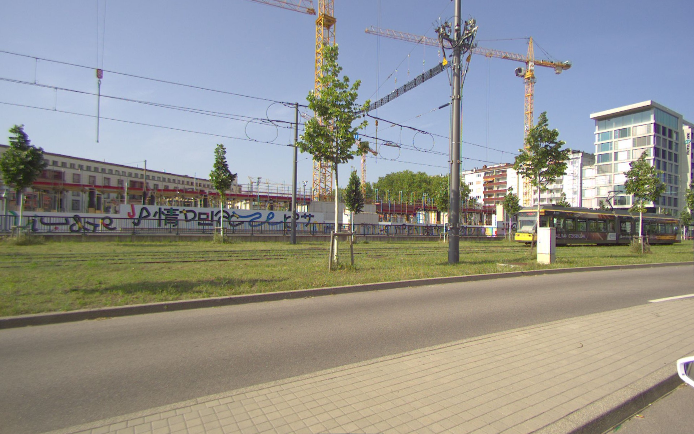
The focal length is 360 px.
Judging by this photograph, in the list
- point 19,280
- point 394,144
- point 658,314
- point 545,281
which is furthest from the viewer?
point 394,144

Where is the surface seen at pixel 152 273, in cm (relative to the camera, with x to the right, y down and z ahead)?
(-489, 130, 883)

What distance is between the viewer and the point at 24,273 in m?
8.11

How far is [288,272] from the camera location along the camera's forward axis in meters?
9.25

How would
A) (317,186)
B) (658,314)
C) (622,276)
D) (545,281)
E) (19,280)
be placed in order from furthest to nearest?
(317,186) > (622,276) > (545,281) > (19,280) > (658,314)

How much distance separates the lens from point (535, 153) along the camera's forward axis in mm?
14748

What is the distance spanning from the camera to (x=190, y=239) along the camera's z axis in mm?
22858

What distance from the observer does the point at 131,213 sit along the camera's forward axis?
3182 centimetres

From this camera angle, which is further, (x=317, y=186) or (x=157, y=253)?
(x=317, y=186)

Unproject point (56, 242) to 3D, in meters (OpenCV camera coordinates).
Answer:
(-14.35, 1.06, 17.42)

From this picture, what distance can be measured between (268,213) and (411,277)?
31.5m

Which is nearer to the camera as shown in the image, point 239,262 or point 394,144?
point 239,262

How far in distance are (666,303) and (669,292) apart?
2.51m

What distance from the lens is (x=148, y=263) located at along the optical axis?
11.3 meters

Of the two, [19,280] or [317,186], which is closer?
[19,280]

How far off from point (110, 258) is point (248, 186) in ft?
107

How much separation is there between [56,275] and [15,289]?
5.41ft

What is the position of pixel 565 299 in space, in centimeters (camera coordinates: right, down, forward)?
(428, 152, 704)

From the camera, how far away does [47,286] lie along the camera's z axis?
260 inches

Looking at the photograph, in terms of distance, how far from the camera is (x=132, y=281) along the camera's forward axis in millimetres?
7147

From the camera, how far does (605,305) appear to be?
6.69 meters

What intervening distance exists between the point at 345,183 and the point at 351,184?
542 millimetres

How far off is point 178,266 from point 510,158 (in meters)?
13.3
